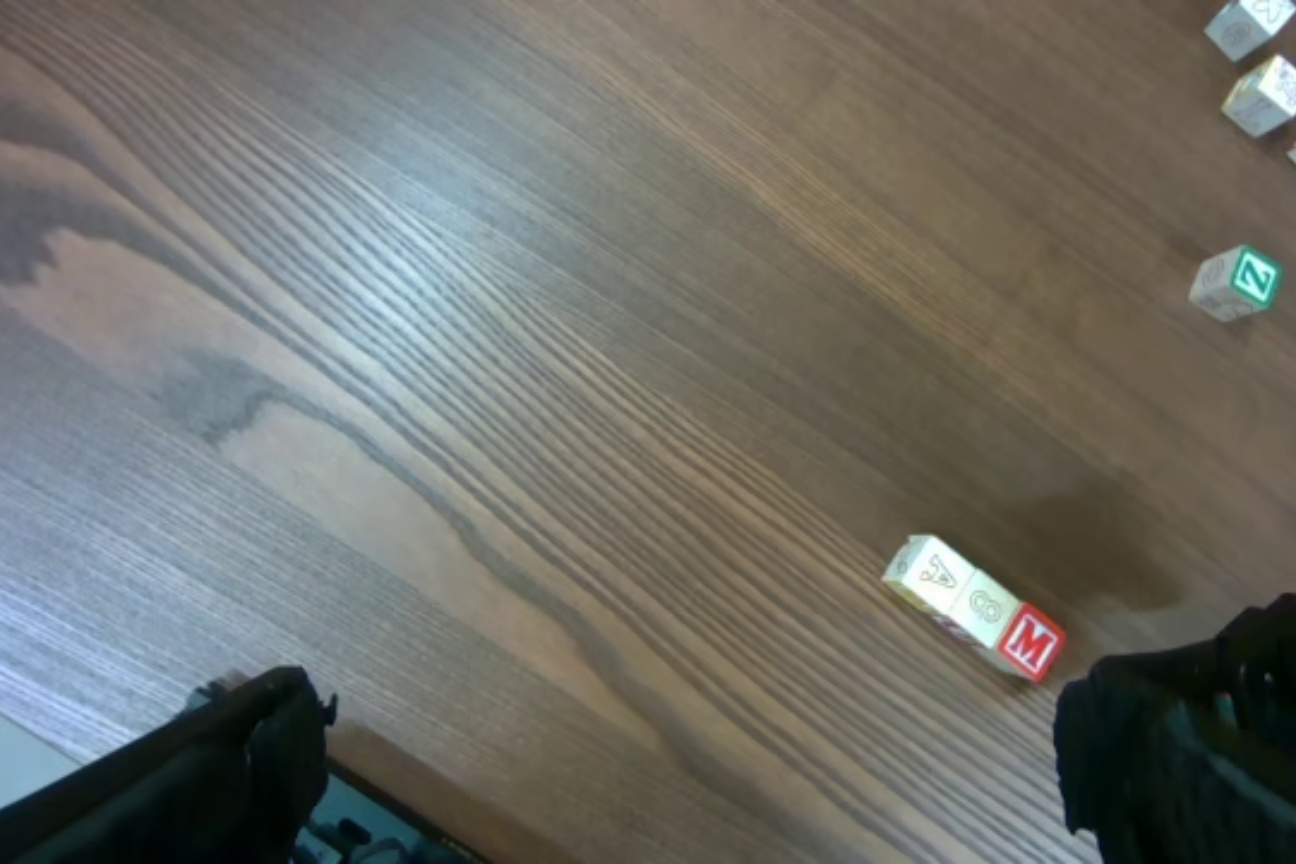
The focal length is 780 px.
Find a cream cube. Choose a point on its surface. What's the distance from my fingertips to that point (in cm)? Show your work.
Where the fingertips would meet: pixel (694, 709), depth ~ 9.5 cm
Cream cube: pixel (1263, 104), depth ~ 48.9 cm
Forward = object depth - fingertip depth = 48.9 - 9.5 = 39.4 cm
Right of the fingertips ~ 35.7 cm
Down from the fingertips ~ -24.2 cm
Straight-line distance = sqrt(forward**2 + right**2 + down**2) = sqrt(39.4**2 + 35.7**2 + (-24.2)**2) = 58.4 cm
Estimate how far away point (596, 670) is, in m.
0.386
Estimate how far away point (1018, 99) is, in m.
0.479
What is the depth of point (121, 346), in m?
0.367
